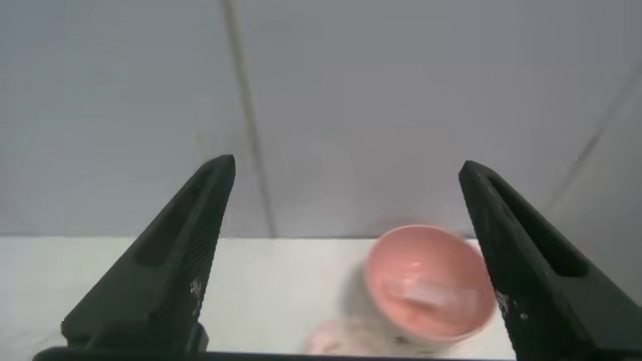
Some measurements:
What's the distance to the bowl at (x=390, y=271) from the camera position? Estimated at 42.3 centimeters.
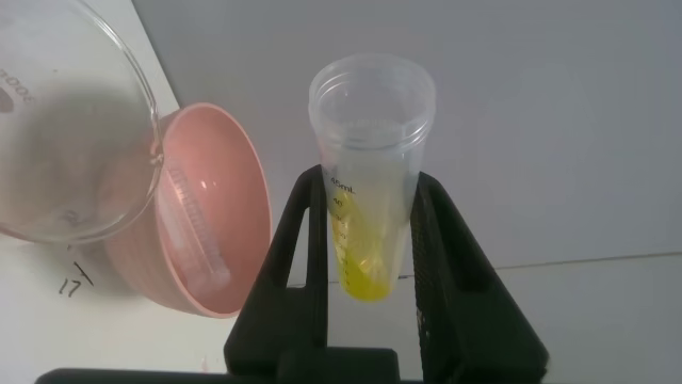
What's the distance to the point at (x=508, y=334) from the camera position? Estimated at 6.8 centimeters.
